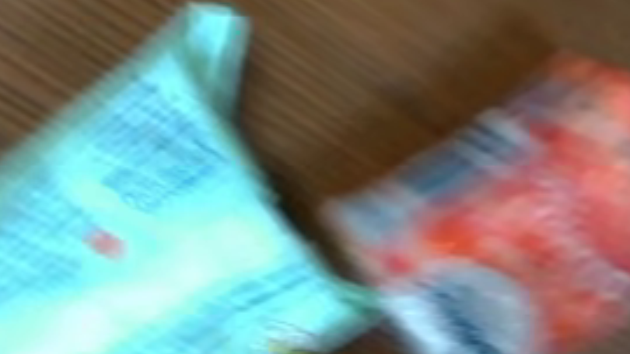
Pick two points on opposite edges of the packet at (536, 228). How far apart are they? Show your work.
Actual size ≈ 5.7 cm
Endpoints: (470, 126), (604, 333)
Size in pixels = √((604 − 470)² + (333 − 126)²) = 247 px
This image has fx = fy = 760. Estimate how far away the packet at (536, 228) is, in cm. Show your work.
Distance from the camera = focal length × actual size / size in pixels = 760 × 5.7 / 247 = 17.5 cm
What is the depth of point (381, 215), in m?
0.18
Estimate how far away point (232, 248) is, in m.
0.18
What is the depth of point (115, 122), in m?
0.17
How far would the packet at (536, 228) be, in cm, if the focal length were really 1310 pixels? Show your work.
Distance from the camera = focal length × actual size / size in pixels = 1310 × 5.7 / 247 = 30.2 cm
